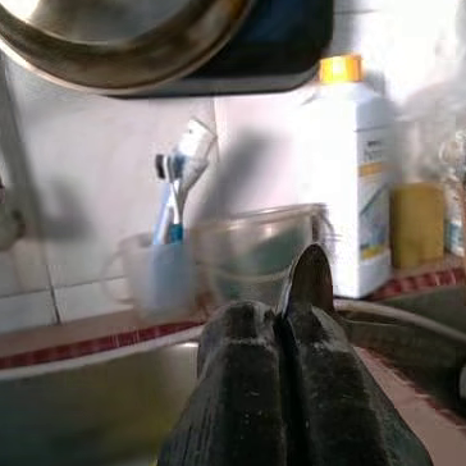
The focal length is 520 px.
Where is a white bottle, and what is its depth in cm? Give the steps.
Pixel: (348, 119)
Edge pixels: (347, 55), (347, 296)
Size in the image = 296 - 55 = 241 px
Physical size ~ 22.5 cm
Distance from the camera = focal length * physical size / size in the image = 520 * 22.5 / 241 = 48.5 cm
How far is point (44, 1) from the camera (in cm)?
40.6
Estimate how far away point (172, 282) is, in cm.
48.8
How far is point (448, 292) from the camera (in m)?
0.55
